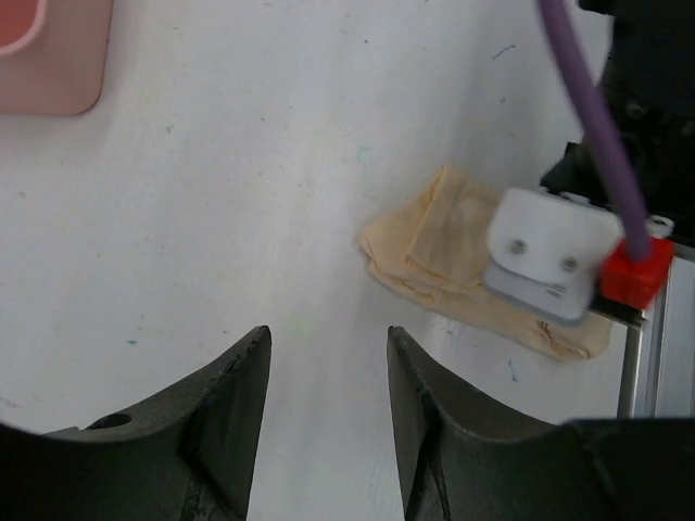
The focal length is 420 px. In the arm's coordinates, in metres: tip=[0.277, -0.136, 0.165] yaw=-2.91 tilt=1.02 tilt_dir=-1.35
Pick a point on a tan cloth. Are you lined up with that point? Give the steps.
Tan cloth: pixel (426, 249)
Spot straight below the gripper: (333, 338)
Gap right in the picture ≈ 0.068 m
Gap up in the picture ≈ 0.066 m
Picture right, in the arm's axes = (cos(yaw), sin(yaw)) = (cos(-2.91), sin(-2.91)) = (-0.973, -0.230)
Picture up, in the arm's axes = (-sin(yaw), cos(yaw)) = (0.230, -0.973)
Move = gap right × picture right + gap up × picture up = 0.068 × (-0.973, -0.230) + 0.066 × (0.230, -0.973) = (-0.051, -0.080) m
Goal = tip + move = (0.277, -0.136) + (-0.051, -0.080) = (0.226, -0.216) m
Distance to move = √((-0.051)² + (-0.080)²) = 0.095 m
Lined up (within 0.02 m)? 0.095 ≥ 0.02, so no
